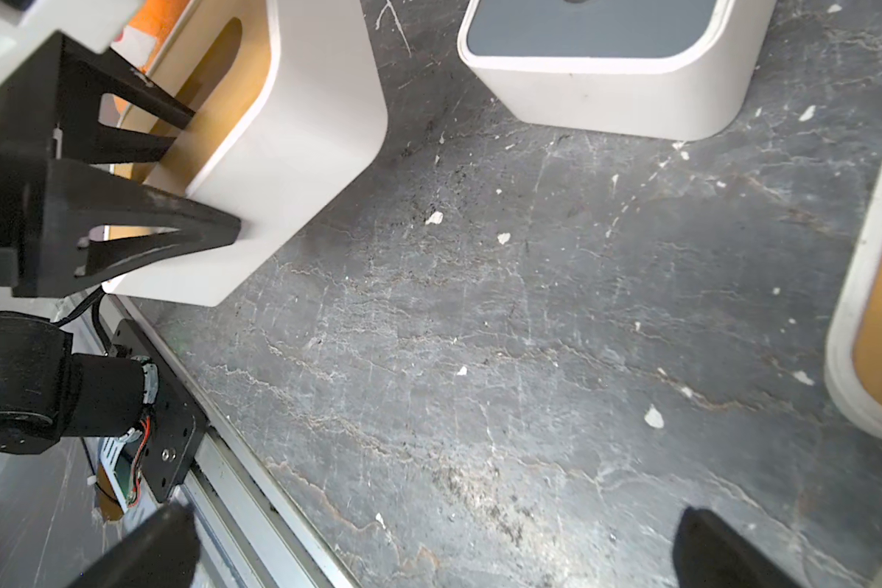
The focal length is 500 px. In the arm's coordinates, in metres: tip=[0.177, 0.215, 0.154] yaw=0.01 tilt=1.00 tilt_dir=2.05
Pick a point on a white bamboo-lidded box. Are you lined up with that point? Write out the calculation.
White bamboo-lidded box: pixel (295, 96)
Spot straight below the gripper: (645, 495)
Error right in the image ≈ -0.076 m
Error up in the image ≈ 0.132 m
Image right, in the arm's axes = (cos(yaw), sin(yaw)) = (cos(0.01), sin(0.01)) = (1.000, 0.010)
Image up, in the arm's axes = (-sin(yaw), cos(yaw)) = (-0.010, 1.000)
Move = error right × image right + error up × image up = -0.076 × (1.000, 0.010) + 0.132 × (-0.010, 1.000) = (-0.077, 0.131) m
New position = tip + move = (0.177, 0.215) + (-0.077, 0.131) = (0.100, 0.346) m
Length of the move = √((-0.077)² + 0.131²) = 0.152 m
Lined up (within 0.02 m)? 0.152 ≥ 0.02, so no
